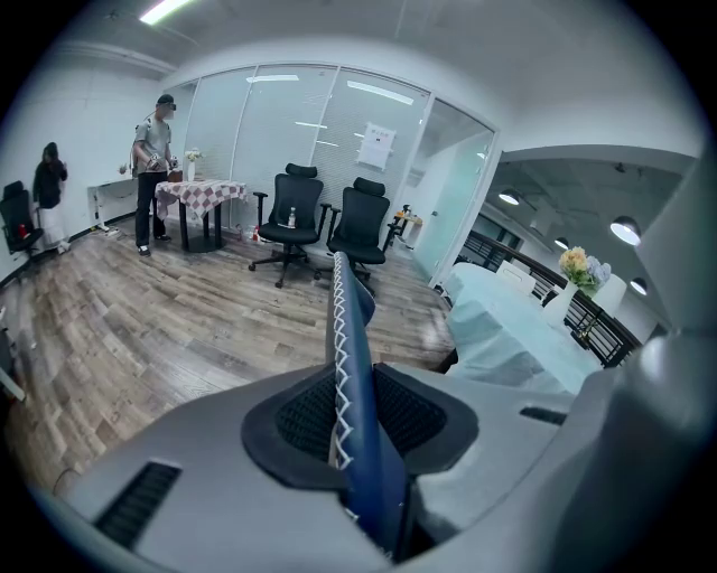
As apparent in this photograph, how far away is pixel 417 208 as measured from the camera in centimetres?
382.6

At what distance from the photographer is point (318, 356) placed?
3.177 ft

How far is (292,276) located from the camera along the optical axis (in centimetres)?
162.0

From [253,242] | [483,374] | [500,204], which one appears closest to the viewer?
[483,374]

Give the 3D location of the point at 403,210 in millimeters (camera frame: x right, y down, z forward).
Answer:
(1351, -2109, 4555)

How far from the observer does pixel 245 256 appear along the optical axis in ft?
5.53

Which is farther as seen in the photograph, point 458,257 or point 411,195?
point 411,195

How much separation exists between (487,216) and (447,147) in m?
2.68

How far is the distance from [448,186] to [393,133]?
4.670 feet

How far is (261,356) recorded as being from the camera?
84.8 centimetres

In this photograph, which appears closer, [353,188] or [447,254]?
[353,188]

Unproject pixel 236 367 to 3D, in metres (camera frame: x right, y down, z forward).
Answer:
(-0.638, 0.447, 0.737)

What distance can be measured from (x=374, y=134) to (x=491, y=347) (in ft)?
7.08

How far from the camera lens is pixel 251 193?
5.882 feet

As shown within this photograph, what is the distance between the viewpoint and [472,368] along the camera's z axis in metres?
0.38

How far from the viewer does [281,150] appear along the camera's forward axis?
1579mm

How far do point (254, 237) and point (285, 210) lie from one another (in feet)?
2.15

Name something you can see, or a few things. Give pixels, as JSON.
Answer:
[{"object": "person", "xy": [151, 169]}]
